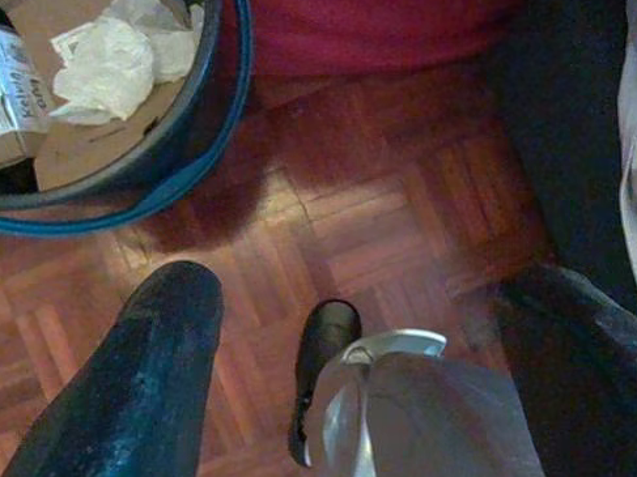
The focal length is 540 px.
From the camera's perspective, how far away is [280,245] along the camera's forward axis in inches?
24.88

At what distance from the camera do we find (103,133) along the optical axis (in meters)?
0.451

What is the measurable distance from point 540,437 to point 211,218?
0.575m

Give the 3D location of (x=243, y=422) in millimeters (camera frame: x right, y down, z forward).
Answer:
(-92, 225, 622)

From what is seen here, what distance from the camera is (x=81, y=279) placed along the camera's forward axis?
624 mm

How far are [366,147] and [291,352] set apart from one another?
0.267 metres

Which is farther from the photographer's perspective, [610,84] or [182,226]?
[182,226]

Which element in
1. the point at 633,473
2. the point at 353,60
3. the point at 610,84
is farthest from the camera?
the point at 353,60

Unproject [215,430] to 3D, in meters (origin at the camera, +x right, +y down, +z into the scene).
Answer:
(-0.127, 0.235, 0.623)

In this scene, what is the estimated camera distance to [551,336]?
0.080 metres

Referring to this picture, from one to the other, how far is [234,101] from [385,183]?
0.263m

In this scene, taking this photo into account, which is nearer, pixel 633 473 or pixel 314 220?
pixel 633 473

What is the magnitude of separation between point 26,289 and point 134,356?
64.8cm

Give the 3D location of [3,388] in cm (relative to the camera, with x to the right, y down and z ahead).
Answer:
(-38.0, 18.1, 61.5)

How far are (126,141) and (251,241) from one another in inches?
8.95

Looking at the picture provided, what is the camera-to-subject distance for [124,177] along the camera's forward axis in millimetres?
373

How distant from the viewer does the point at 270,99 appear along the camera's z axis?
64.2 centimetres

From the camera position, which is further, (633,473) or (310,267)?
(310,267)

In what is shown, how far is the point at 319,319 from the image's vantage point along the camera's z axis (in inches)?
24.12

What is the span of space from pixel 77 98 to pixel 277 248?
27.0 centimetres

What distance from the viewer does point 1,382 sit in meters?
0.615

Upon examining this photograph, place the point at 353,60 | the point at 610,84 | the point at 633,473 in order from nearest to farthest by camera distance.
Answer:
1. the point at 633,473
2. the point at 610,84
3. the point at 353,60

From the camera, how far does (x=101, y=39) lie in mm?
460
